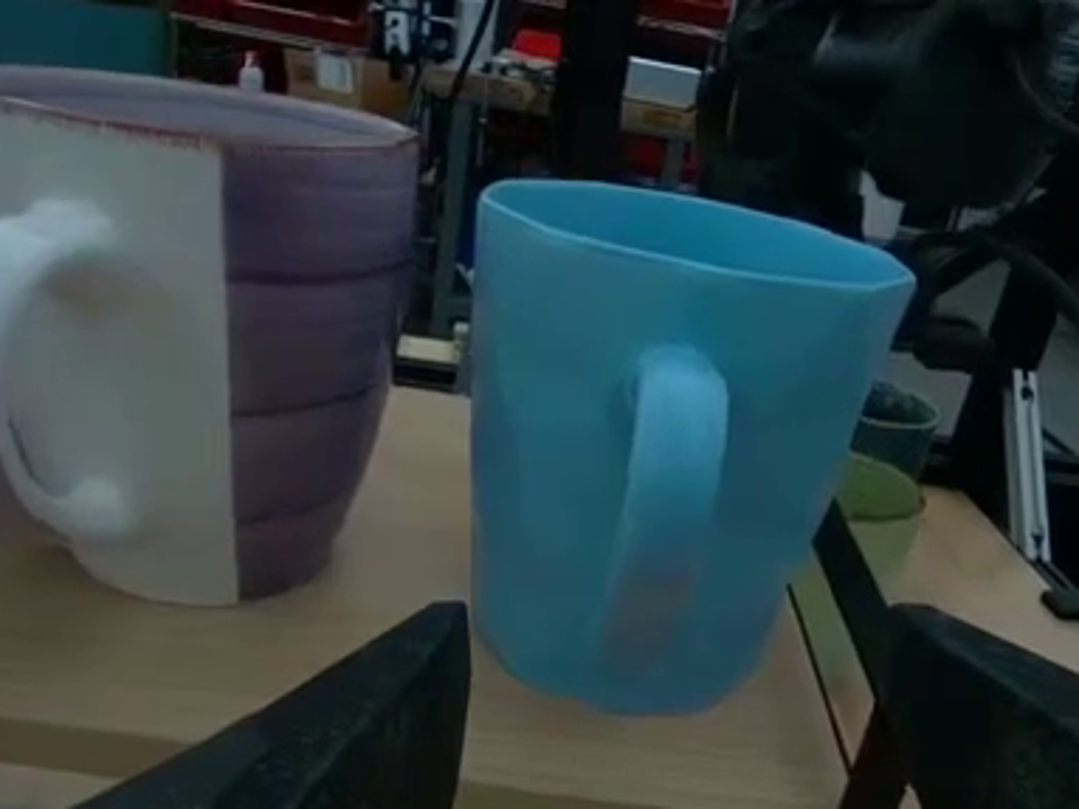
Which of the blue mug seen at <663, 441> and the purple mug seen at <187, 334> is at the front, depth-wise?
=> the blue mug
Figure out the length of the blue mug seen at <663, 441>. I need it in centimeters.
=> 12.3 cm
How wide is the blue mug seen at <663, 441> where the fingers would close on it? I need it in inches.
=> 3.0 in
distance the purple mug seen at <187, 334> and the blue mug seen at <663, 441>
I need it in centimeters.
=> 9.0 cm
